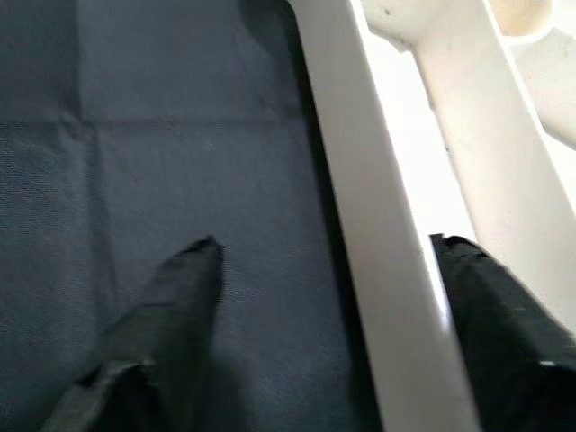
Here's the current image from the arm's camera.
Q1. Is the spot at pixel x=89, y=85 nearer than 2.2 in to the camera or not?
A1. no

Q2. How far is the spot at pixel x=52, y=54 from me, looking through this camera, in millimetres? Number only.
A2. 135

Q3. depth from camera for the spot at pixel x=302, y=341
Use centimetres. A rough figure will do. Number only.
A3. 12

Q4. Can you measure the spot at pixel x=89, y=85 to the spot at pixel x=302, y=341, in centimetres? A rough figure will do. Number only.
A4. 12

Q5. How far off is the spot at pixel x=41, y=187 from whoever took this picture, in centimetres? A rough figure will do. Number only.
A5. 12

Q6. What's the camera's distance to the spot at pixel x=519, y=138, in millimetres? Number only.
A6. 135

